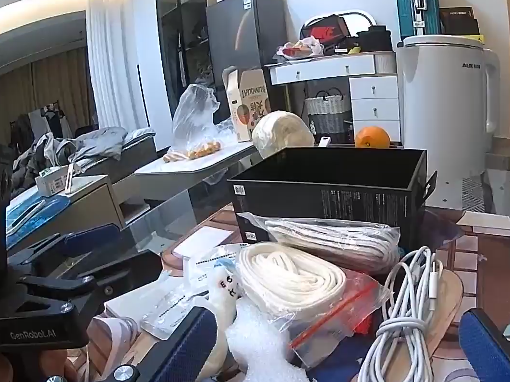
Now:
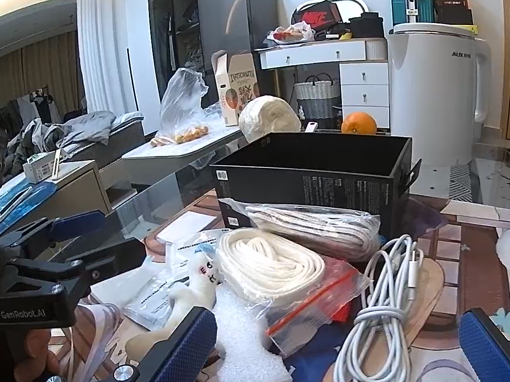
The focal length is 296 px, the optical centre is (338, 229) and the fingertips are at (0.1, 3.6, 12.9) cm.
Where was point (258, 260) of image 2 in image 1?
[278, 274]
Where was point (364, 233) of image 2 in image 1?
[384, 245]
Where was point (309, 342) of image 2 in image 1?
[332, 355]
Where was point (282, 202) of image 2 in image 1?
[301, 216]
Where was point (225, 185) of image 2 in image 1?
[243, 200]
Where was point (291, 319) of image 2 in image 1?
[314, 332]
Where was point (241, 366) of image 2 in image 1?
[263, 379]
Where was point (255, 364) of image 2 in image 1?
[278, 377]
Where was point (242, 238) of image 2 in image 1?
[262, 252]
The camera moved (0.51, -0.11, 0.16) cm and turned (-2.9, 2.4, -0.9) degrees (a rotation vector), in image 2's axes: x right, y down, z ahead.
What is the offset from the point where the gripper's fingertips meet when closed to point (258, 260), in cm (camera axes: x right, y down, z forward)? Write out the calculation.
Same point in image 1: (278, 274)
Lens distortion: small
Without the rotation = (278, 274) rotated by (2.9, -2.4, 0.9) degrees = (265, 258)
Shift in x = 265 − 258 = 7 px, too small to triangulate
Estimated depth ≈ 18.9 cm
Right of the camera ≈ -5.3 cm
Down from the camera ≈ 2.1 cm
Offset = (right, down, depth) − fingertips = (-5.3, 2.1, 18.9) − (0.1, 3.6, 12.9) = (-5.4, -1.5, 6.0) cm
If I closed now, would that point be between the fingertips? no
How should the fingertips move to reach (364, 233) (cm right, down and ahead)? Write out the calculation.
Same point in image 1: (384, 245)
Lens distortion: small
Without the rotation = (384, 245) rotated by (2.9, -2.4, 0.9) degrees = (371, 231)
Shift in x = 371 − 364 = 7 px, too small to triangulate
Estimated depth ≈ 19.7 cm
Right of the camera = (x − centre x) × depth ÷ focal length = (364 − 338) × 19.7 ÷ 296 = 1.7 cm
Down from the camera = (y − centre y) × depth ÷ focal length = (233 − 229) × 19.7 ÷ 296 = 0.3 cm
Offset = (right, down, depth) − fingertips = (1.7, 0.3, 19.7) − (0.1, 3.6, 12.9) = (1.6, -3.3, 6.8) cm
If I closed now, would that point be between the fingertips? no
